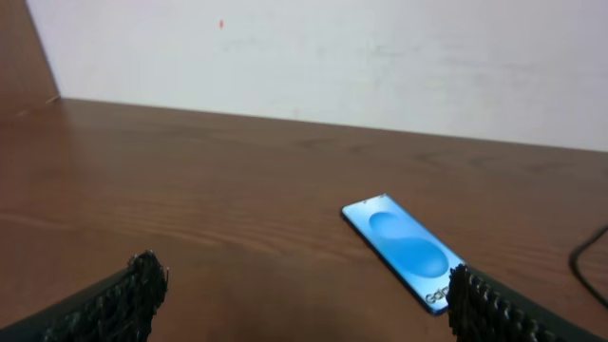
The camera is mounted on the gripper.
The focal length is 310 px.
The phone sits 31.7 centimetres from the camera.
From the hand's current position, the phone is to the right.
